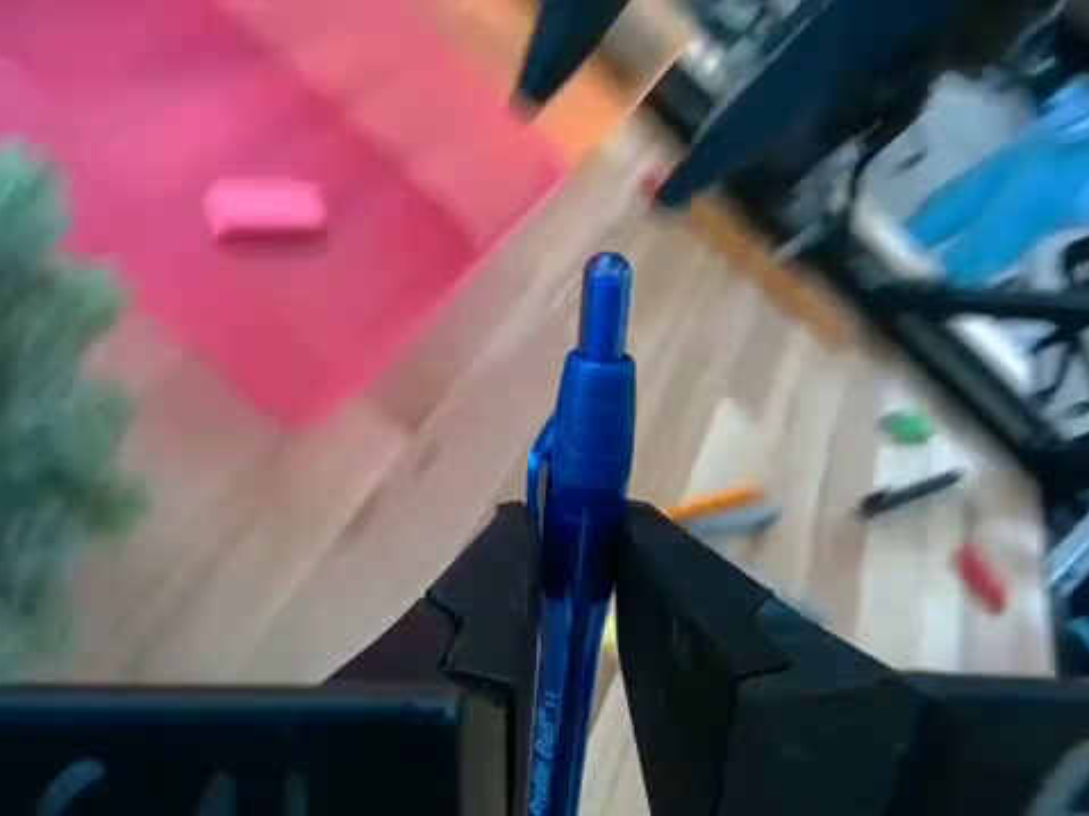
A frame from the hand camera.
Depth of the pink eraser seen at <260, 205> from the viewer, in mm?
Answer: Roughly 329 millimetres.
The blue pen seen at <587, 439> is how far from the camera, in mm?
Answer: I'd estimate 94 millimetres.
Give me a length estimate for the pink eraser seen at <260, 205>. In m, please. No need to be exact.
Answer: About 0.05 metres.
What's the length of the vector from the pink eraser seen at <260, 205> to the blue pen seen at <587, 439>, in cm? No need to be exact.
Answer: roughly 28 centimetres
